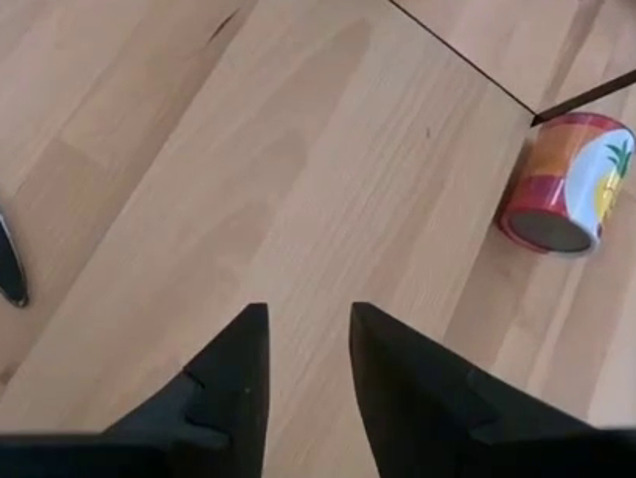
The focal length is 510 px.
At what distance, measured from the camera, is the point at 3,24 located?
27.5 cm

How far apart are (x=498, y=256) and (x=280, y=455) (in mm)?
226

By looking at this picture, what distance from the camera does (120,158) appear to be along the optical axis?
0.955 feet

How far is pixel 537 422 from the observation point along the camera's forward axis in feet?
0.206

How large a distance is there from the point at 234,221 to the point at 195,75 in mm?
113

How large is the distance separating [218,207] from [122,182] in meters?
0.069

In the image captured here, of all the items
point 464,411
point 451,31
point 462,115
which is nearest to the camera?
point 464,411

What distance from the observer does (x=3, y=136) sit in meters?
0.266

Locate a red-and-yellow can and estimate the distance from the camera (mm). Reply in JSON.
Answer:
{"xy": [563, 187], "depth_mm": 351}

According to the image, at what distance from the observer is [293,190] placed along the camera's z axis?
0.284m

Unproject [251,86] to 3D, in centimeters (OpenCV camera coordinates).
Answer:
(-3.8, -8.6, 28.3)

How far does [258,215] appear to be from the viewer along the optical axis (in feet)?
0.899

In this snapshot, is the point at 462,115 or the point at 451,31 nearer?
the point at 462,115

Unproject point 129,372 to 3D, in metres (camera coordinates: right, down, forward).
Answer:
(-0.091, 0.065, 0.235)

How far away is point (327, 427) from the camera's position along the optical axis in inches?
10.69

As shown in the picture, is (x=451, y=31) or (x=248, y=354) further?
(x=451, y=31)

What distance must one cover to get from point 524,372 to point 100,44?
36.8cm

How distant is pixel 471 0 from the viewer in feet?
1.379
